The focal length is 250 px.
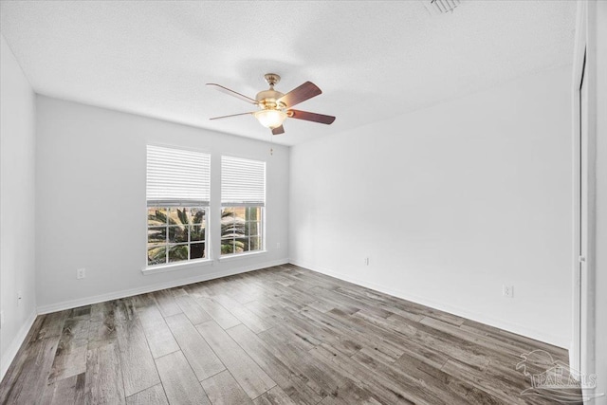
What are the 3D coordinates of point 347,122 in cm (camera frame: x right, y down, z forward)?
(70, -127, 400)

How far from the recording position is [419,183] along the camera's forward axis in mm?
3418

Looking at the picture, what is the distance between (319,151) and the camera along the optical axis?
4926mm

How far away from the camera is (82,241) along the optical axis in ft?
10.8

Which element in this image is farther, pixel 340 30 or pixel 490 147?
pixel 490 147

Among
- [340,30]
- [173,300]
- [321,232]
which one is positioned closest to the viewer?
[340,30]

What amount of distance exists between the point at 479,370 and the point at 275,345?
1.73 m

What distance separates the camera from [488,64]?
2.33 metres

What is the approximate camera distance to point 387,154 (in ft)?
12.5

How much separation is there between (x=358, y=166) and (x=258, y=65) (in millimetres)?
2388

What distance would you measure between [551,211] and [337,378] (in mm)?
2532

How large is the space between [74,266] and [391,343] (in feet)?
12.8

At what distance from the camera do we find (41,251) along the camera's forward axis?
3023 mm

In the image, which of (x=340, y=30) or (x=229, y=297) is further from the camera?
(x=229, y=297)

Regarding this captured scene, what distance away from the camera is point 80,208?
10.7 ft

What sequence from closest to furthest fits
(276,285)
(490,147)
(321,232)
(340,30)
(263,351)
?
(340,30) < (263,351) < (490,147) < (276,285) < (321,232)

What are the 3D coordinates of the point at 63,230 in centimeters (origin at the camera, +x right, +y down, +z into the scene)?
(-303, 35, 317)

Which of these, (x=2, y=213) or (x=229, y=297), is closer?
(x=2, y=213)

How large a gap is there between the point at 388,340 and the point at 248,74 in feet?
9.78

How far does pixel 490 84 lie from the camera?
2.72 meters

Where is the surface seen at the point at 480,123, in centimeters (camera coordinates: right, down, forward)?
(202, -90, 287)

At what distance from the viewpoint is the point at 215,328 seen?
2721 millimetres

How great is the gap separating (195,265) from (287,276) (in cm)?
160
